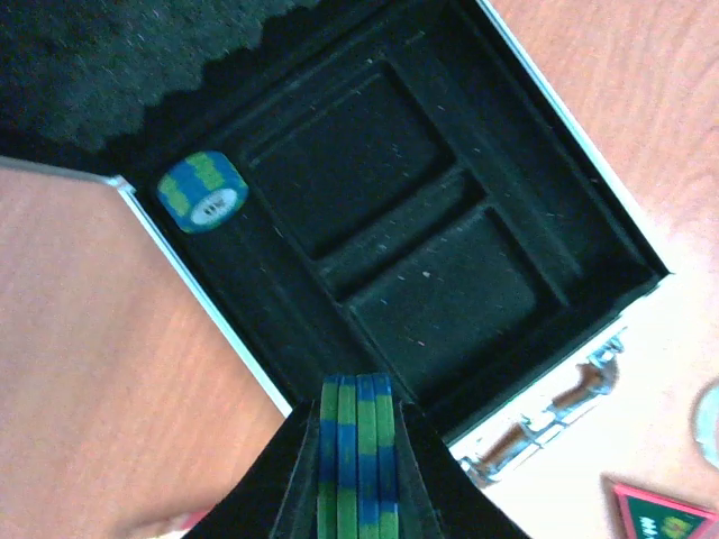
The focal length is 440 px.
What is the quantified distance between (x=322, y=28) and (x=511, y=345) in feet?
0.623

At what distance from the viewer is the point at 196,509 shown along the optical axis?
0.247 m

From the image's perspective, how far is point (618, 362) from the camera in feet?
0.831

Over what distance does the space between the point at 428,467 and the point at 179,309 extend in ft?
0.704

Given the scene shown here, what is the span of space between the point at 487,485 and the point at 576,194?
16.7cm

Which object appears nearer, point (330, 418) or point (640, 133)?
point (330, 418)

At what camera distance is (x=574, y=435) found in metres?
0.252

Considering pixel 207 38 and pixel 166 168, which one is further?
pixel 166 168

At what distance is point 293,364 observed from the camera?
9.14 inches

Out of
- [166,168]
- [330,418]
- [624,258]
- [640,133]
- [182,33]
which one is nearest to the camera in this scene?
[330,418]

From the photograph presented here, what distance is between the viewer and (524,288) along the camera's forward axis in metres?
0.244

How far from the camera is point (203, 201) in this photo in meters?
0.212

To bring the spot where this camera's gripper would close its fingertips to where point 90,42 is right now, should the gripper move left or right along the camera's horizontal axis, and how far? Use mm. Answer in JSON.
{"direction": "left", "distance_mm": 81}

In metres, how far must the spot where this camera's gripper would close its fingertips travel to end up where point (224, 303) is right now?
0.147

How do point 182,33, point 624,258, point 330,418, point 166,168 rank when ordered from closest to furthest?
point 330,418 < point 182,33 < point 166,168 < point 624,258

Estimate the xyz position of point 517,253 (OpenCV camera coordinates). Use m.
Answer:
(0.088, -0.010, 0.240)

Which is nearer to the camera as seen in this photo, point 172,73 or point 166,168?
point 172,73

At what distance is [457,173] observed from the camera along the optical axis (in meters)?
0.236

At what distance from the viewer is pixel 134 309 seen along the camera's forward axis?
24.7cm

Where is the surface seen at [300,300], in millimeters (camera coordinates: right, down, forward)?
(-30, 15, 239)

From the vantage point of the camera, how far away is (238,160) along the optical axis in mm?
228

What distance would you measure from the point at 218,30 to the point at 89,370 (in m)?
0.193

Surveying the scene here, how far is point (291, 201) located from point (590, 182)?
0.518ft

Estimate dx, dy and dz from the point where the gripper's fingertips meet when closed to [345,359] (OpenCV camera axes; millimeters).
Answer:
(-6, 13, 143)

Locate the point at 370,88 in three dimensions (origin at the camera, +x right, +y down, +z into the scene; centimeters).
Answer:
(0.8, -10.0, 23.8)

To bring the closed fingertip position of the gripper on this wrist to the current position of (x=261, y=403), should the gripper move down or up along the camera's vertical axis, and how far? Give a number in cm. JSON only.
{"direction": "down", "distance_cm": 4.0}

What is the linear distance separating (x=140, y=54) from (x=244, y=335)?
130 mm
